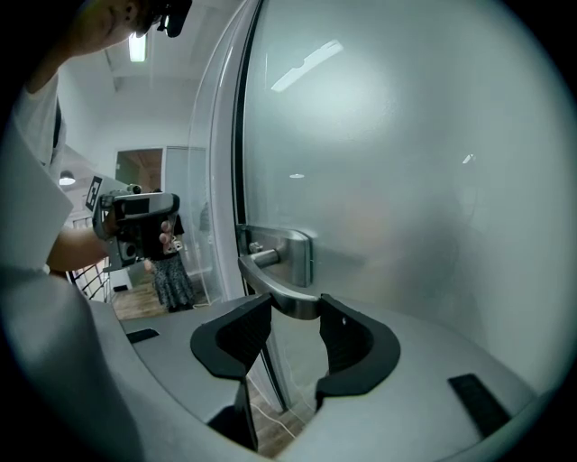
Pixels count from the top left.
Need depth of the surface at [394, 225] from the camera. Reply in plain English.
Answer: Roughly 10.1 centimetres from the viewpoint.
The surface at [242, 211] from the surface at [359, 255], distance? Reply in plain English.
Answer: Best guess: 22.3 centimetres.
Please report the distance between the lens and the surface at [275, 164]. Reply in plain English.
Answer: Close to 19.7 centimetres.
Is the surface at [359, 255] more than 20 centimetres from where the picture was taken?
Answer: no
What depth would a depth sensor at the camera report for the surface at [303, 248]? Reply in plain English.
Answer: About 15.1 centimetres.
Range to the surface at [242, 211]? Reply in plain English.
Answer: It's 26.4 centimetres away.
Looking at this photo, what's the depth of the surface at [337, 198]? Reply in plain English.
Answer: The depth is 13.7 centimetres.
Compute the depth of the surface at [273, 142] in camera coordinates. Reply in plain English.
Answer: 19.4 centimetres or so.
